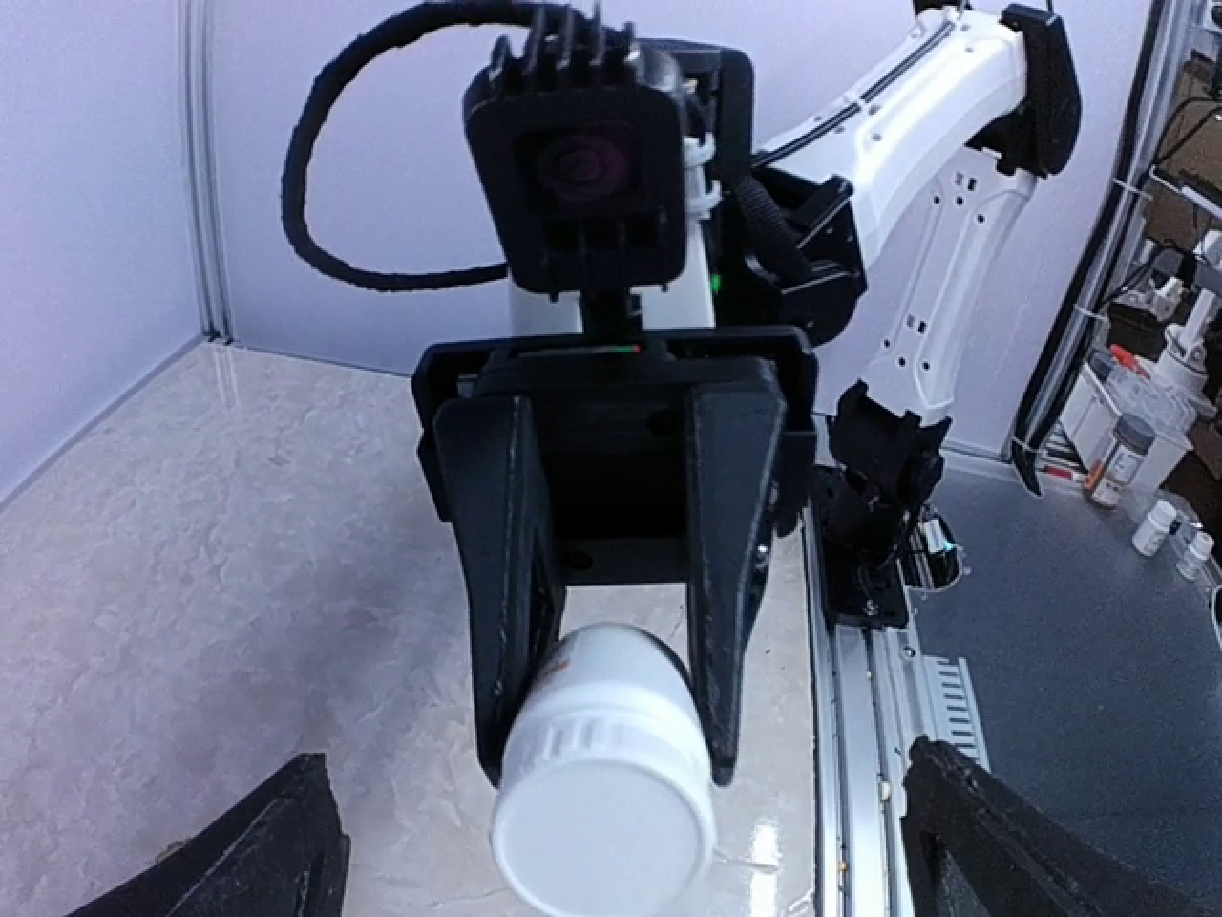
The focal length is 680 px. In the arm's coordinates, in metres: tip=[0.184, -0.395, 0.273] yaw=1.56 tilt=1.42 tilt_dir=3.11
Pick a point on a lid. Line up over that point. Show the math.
Lid: at (596, 839)
Spot straight below the gripper: (622, 793)
Error right in the picture: about -0.005 m
Error up in the picture: about -0.013 m
Picture right, in the arm's axes = (cos(yaw), sin(yaw)) = (cos(1.56), sin(1.56)) = (0.011, 1.000)
Picture up, in the arm's axes = (-sin(yaw), cos(yaw)) = (-1.000, 0.011)
Move = error right * picture right + error up * picture up = -0.005 * (0.011, 1.000) + (-0.013) * (-1.000, 0.011) = (0.013, -0.005) m
Goal = tip + move = (0.184, -0.395) + (0.013, -0.005) = (0.197, -0.400) m
Length of the move = sqrt(0.013^2 + (-0.005)^2) = 0.014 m
Lined up already (within 0.02 m)? 0.014 < 0.02, so yes
